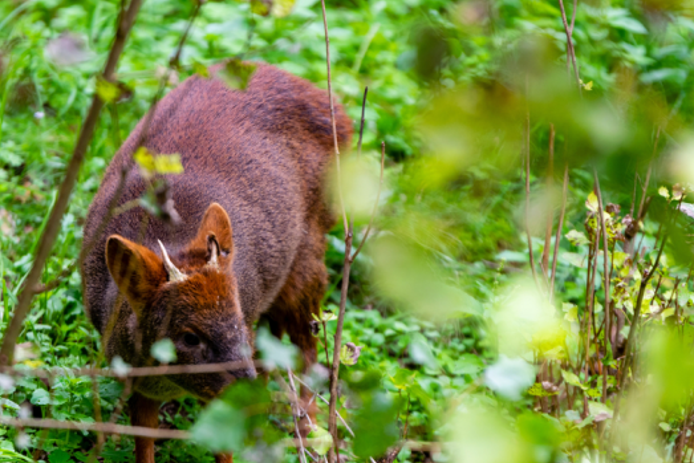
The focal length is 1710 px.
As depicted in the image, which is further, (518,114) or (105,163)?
(105,163)

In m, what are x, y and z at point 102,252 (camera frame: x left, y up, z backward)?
(1.05, -0.09, -7.34)

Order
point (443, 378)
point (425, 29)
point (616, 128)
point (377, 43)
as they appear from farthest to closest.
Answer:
point (377, 43), point (443, 378), point (425, 29), point (616, 128)

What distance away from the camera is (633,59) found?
29.7 ft

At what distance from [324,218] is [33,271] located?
19.0 feet

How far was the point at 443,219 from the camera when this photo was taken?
2.81m

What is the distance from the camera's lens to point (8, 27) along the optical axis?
11656mm

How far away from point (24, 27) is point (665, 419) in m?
7.08

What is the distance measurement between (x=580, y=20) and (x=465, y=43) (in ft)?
30.6

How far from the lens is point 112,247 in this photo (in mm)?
6383

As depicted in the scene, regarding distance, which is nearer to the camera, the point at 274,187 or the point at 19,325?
the point at 19,325

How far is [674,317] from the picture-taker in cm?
587

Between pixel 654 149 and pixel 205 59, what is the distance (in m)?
9.96

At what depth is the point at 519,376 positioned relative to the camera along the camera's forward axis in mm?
2406

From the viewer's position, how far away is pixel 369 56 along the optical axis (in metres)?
12.7

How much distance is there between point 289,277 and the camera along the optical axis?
9.02m

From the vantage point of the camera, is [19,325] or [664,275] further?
[664,275]

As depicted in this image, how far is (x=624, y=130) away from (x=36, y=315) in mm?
6380

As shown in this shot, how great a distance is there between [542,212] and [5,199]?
6659mm

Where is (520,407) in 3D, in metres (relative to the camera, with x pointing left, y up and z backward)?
(-0.79, -0.80, -7.72)

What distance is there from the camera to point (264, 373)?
317 inches

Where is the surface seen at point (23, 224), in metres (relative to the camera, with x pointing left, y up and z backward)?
(1.74, 0.04, -9.19)

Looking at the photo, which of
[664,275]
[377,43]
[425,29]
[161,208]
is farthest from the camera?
[377,43]
